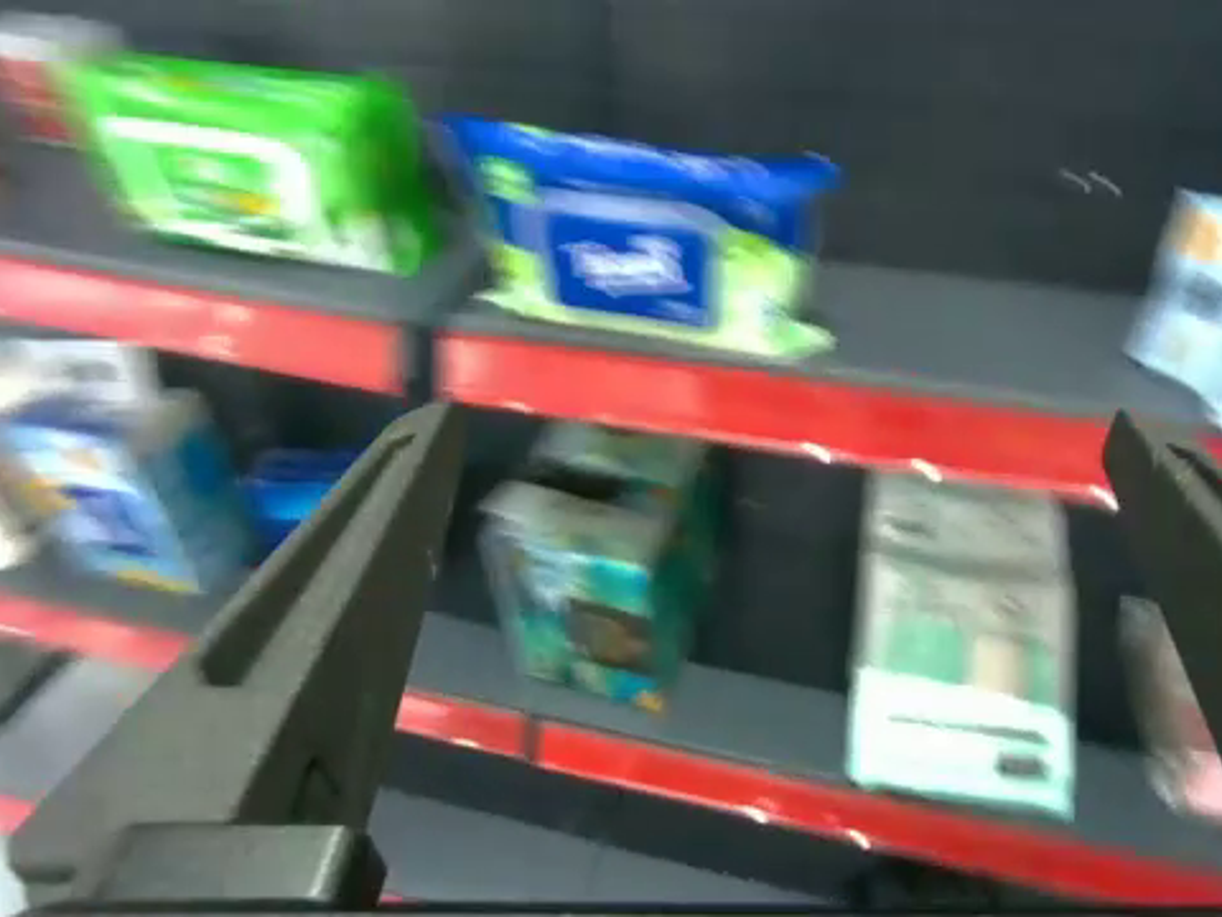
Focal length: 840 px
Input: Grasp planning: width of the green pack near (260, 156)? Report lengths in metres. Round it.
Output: I'd estimate 0.10 m.
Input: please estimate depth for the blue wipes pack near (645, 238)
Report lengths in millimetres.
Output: Close to 422 mm.
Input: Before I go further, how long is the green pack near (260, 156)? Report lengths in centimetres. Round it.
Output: 20 cm.
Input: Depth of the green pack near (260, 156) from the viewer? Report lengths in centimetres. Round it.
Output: Approximately 47 cm.
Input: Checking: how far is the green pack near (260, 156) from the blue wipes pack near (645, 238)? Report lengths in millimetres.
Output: They're about 237 mm apart.
